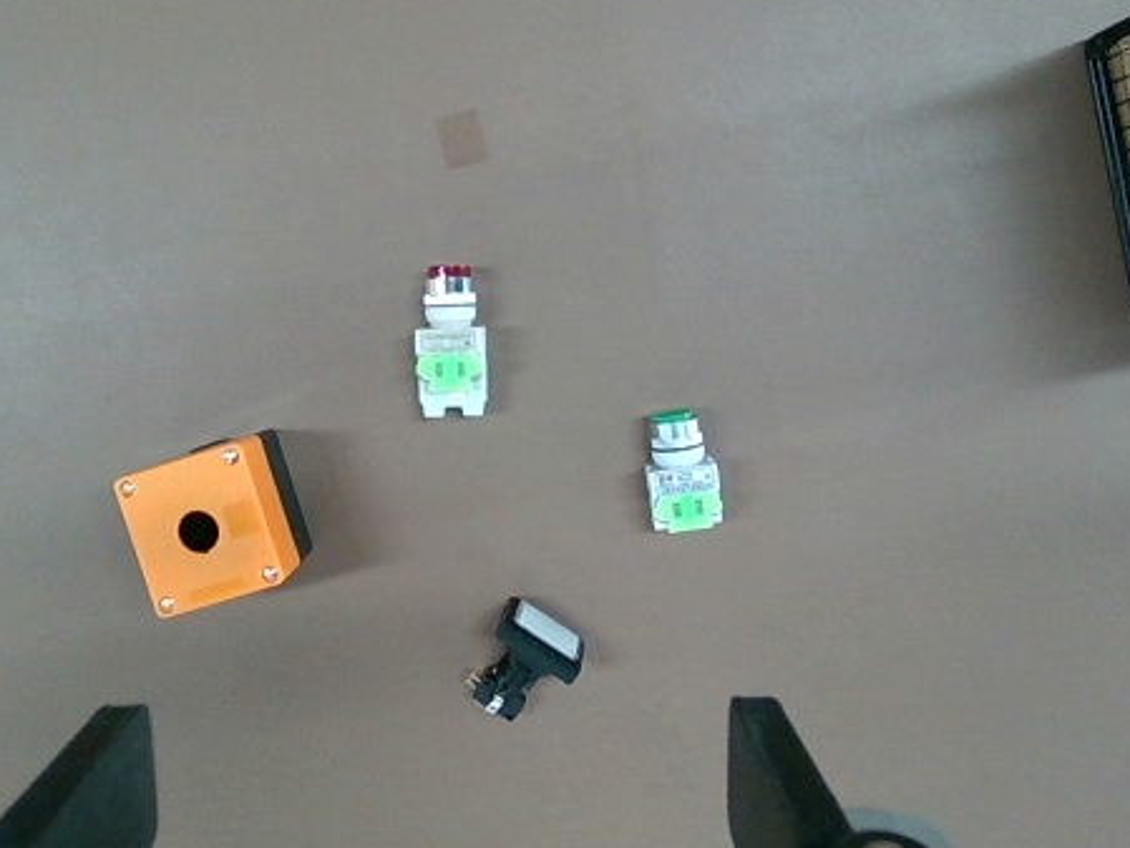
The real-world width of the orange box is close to 88 mm.
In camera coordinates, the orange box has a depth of 513 mm.
